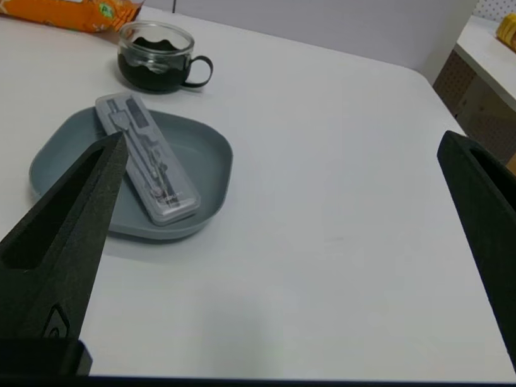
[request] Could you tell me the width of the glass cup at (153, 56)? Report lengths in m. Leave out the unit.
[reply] 0.089
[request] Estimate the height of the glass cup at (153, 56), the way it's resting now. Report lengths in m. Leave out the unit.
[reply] 0.051
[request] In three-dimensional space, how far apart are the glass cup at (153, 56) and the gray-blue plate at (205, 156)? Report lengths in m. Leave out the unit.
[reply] 0.115
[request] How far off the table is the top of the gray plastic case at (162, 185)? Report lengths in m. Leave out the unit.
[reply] 0.035
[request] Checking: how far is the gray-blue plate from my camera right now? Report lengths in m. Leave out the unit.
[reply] 0.345
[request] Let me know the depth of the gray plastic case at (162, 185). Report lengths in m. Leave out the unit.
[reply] 0.289
